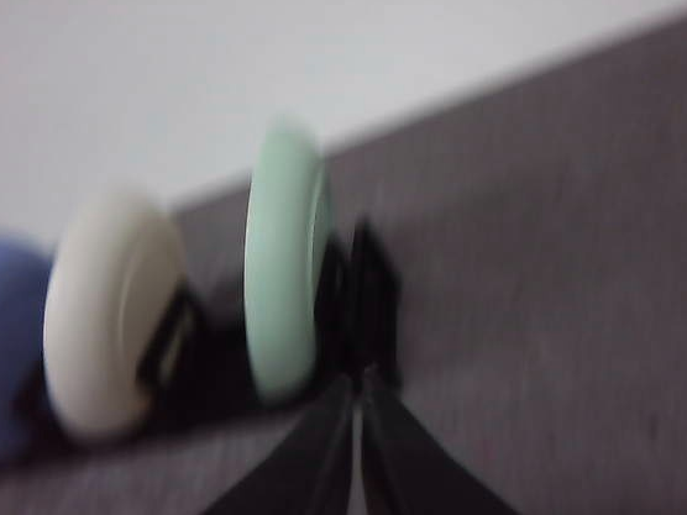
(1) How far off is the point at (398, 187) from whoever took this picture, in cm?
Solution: 62.0 cm or so.
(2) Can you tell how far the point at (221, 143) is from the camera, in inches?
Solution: 31.8 in, roughly.
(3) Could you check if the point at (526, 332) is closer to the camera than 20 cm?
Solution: No
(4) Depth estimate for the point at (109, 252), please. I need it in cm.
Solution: I'd say 36.8 cm.
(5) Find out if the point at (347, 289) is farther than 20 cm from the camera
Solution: Yes
